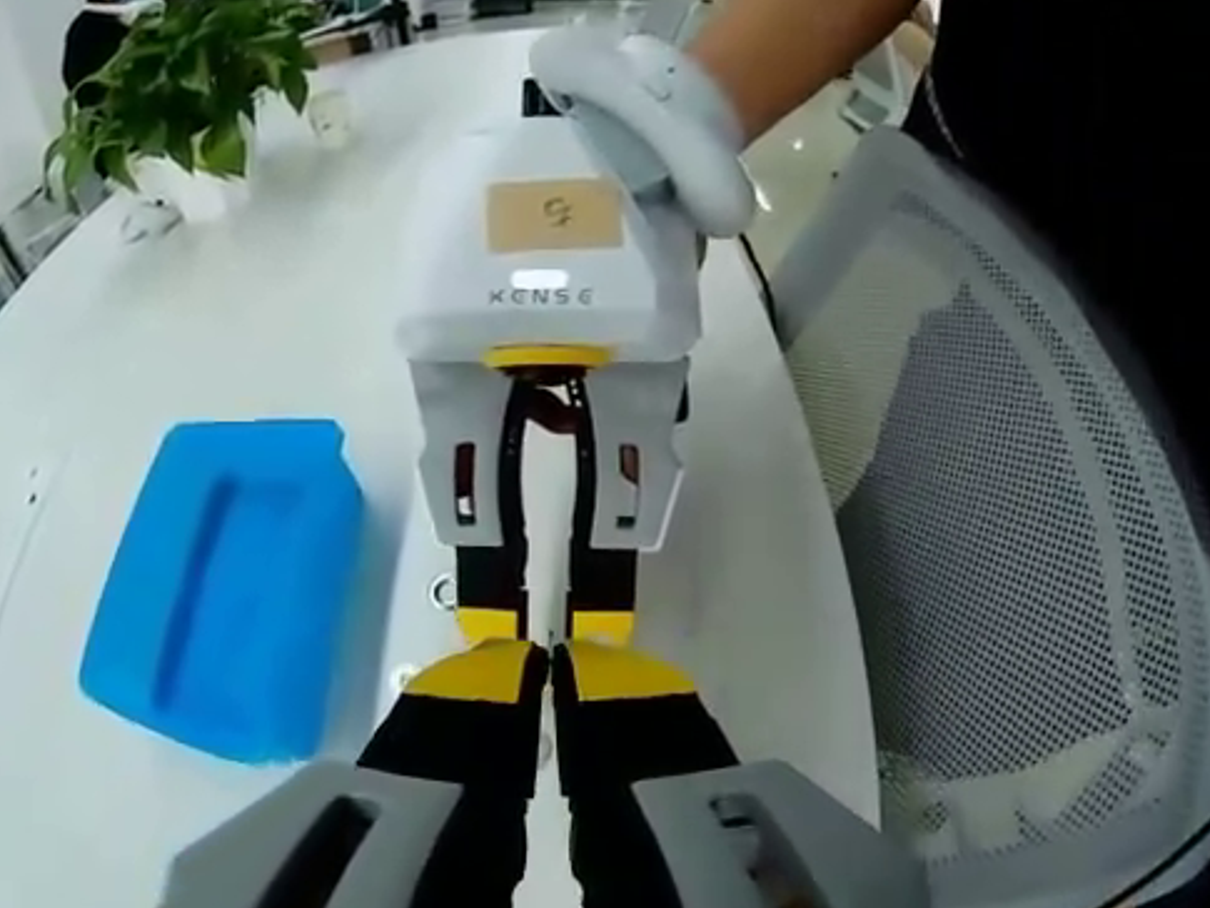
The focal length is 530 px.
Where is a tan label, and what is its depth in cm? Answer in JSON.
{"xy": [530, 215], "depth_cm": 9.4}
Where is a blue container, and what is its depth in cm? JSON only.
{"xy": [225, 599], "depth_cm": 23.2}
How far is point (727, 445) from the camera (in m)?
0.279
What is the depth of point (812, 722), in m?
0.175
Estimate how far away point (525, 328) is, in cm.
9.7
